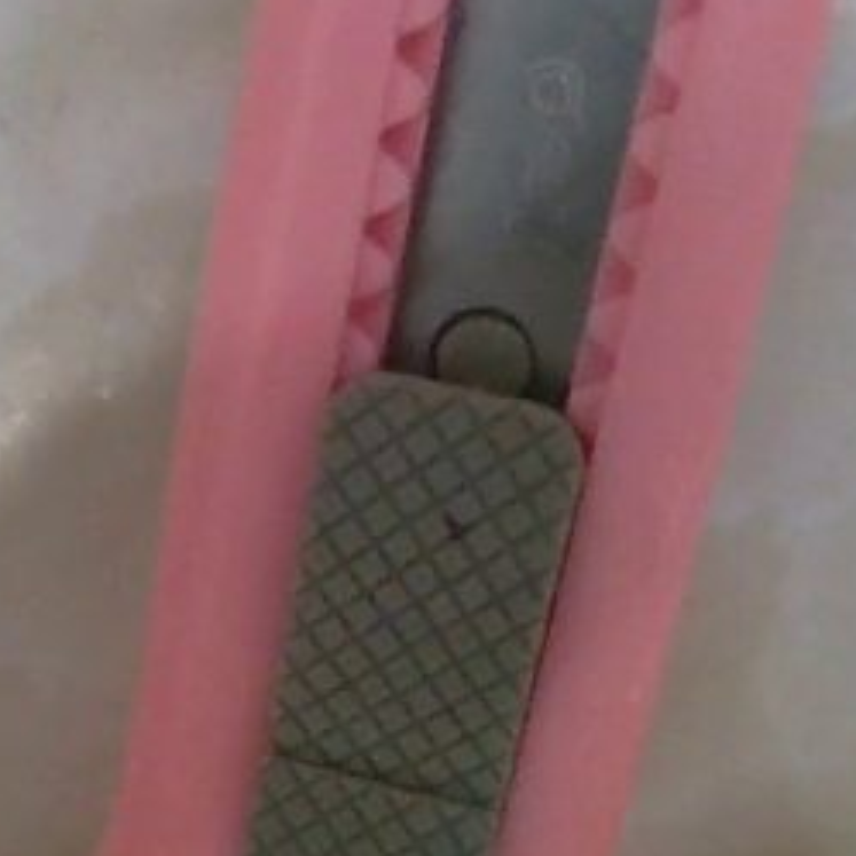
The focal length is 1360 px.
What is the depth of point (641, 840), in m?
0.088
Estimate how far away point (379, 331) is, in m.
0.074
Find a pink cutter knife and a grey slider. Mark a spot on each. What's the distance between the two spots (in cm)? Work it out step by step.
Pink cutter knife: pixel (531, 84), depth: about 7.4 cm
Grey slider: pixel (445, 496), depth: about 7.0 cm
Gap in the image plane: about 2.3 cm
Depth gap = 7.4 - 7.0 = 0.4 cm
Distance = sqrt(gap in the image plane^2 + depth gap^2) = sqrt(2.3^2 + 0.4^2) = 2.3 cm
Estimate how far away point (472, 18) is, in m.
0.073
